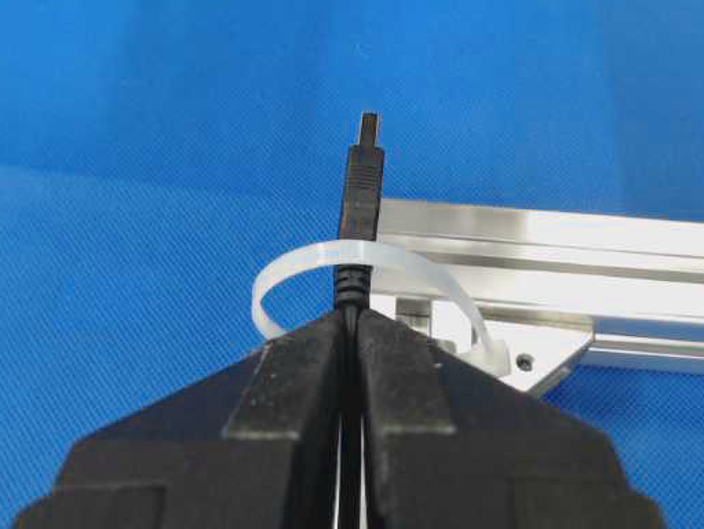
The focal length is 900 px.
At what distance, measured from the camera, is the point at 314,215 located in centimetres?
25.0

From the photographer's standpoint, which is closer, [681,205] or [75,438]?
[75,438]

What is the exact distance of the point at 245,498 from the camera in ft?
0.265

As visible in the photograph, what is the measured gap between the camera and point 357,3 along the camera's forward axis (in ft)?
0.962

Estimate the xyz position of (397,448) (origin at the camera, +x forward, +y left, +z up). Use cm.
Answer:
(9.0, -0.5, -1.9)

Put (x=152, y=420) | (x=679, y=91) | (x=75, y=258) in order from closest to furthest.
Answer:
(x=152, y=420), (x=75, y=258), (x=679, y=91)

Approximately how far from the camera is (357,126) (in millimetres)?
267

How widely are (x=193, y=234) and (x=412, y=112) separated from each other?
76 mm

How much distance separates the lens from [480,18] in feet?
0.956

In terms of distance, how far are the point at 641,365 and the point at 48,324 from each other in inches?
5.95

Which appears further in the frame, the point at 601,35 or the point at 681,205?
the point at 601,35

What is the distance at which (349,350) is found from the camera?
14.2 centimetres

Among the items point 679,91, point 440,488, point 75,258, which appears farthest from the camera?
point 679,91

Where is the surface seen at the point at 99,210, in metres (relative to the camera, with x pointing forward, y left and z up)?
(0.249, 0.070, 0.015)

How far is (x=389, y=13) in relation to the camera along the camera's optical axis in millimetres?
292

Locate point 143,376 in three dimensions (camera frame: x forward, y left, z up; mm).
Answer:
(224, 52, -28)

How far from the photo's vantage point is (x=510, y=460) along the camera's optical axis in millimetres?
85

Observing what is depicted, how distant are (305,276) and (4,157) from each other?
0.312 ft

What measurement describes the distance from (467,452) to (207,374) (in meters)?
0.145

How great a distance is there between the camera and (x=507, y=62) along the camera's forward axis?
28.2 cm

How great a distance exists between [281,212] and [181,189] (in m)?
0.030

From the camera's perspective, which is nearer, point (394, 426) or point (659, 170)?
point (394, 426)
